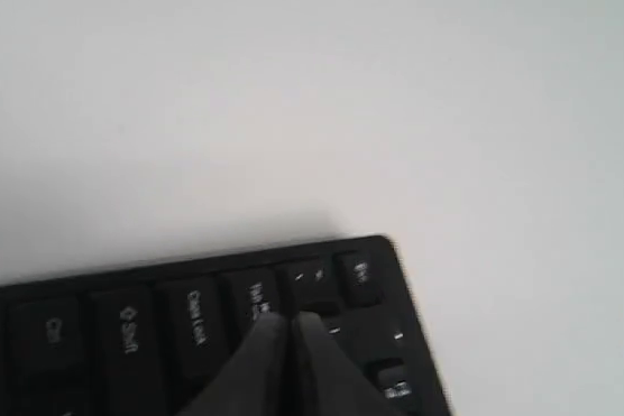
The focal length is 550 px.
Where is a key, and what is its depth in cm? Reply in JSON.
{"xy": [128, 345], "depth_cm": 14.9}
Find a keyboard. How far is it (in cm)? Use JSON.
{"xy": [61, 370], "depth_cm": 14.3}
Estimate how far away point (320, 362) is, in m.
0.092
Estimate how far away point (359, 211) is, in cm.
22.0
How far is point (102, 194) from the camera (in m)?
0.183
